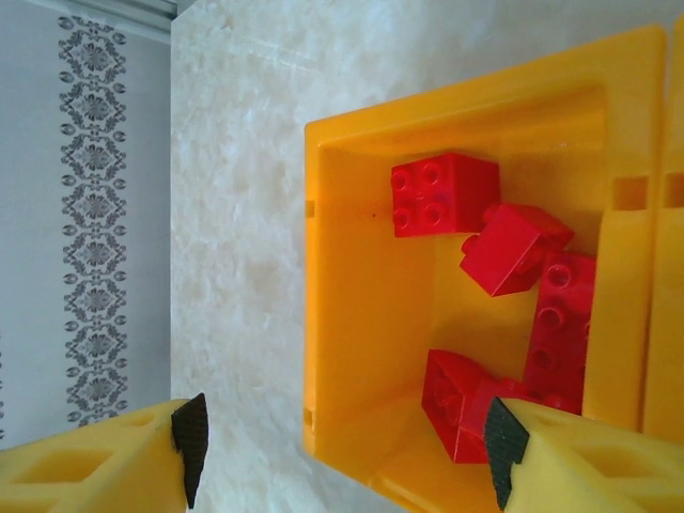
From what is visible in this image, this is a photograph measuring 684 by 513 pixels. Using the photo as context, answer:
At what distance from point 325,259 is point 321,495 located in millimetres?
220

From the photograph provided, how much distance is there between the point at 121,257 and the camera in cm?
54.6

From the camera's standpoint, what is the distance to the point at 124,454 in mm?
66

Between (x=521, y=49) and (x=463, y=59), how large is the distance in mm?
30

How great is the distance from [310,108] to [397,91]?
81 millimetres

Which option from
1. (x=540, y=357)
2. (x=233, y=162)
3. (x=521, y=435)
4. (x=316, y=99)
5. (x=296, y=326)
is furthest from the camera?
(x=233, y=162)

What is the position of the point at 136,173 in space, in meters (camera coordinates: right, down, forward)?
(-0.269, -0.114, 0.546)

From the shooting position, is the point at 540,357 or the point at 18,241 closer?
the point at 540,357

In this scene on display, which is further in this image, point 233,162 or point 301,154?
point 233,162

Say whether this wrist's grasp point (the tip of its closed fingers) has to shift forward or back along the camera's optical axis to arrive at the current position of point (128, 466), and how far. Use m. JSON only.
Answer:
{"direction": "back", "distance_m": 0.030}

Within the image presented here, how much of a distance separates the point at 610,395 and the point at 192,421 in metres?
0.091

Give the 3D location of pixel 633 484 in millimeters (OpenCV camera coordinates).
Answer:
(40, 31, 57)

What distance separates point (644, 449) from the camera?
0.066m

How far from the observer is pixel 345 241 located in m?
0.177

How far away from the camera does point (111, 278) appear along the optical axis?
541mm

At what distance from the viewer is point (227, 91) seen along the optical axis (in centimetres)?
39.1

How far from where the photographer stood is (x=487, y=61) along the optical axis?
19.6cm

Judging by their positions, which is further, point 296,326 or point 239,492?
point 239,492

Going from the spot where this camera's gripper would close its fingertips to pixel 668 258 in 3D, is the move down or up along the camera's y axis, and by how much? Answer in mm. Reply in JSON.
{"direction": "up", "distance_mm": 36}

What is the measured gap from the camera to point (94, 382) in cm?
54.2

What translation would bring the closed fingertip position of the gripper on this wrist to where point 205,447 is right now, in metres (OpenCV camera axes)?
(-0.032, 0.007, 0.001)

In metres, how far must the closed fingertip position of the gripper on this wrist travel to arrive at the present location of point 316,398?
0.087

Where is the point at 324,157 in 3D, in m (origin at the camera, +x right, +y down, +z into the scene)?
(-0.007, -0.041, 0.167)

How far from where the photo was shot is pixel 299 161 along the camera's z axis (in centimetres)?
31.0

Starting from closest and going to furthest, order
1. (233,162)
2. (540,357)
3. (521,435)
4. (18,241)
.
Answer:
(521,435) < (540,357) < (233,162) < (18,241)

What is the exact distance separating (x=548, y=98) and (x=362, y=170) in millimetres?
85

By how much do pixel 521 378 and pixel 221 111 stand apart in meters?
0.349
